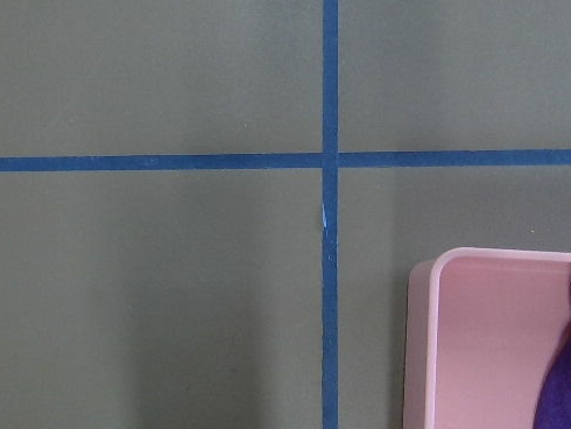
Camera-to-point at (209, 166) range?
363 mm

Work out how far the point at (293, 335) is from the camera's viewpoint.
356 mm

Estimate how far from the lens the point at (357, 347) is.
354 mm

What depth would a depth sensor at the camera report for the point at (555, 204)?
354 mm

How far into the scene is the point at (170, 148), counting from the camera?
365 mm

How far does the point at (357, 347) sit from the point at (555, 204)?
156 mm

